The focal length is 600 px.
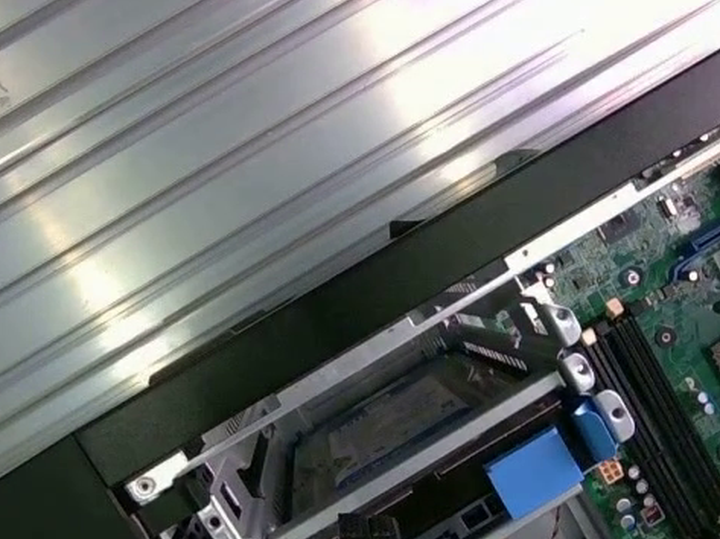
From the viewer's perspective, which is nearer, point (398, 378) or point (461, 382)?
point (461, 382)

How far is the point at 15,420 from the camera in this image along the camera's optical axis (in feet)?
1.06

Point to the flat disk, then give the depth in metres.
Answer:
(382, 427), 0.261 metres

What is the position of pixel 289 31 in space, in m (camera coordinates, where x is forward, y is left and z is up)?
(0.343, 0.039, 0.133)

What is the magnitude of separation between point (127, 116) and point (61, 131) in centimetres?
3.7

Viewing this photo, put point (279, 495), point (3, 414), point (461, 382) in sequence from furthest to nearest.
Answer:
point (3, 414) → point (461, 382) → point (279, 495)

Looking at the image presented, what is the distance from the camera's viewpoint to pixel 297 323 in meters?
0.16

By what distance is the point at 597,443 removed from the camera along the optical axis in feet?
0.59

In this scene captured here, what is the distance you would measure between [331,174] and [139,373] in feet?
0.51

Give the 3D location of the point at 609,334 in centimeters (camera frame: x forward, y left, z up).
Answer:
(32.8, -13.5, -3.5)

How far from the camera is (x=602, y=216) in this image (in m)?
0.18

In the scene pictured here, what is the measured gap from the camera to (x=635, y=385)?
13.06 inches

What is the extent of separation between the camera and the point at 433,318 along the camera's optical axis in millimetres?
175

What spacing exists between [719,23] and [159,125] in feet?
1.08

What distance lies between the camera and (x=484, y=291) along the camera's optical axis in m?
0.18

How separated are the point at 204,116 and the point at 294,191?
0.07 meters

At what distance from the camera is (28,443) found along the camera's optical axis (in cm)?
32.4

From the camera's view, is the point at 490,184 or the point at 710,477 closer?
the point at 490,184
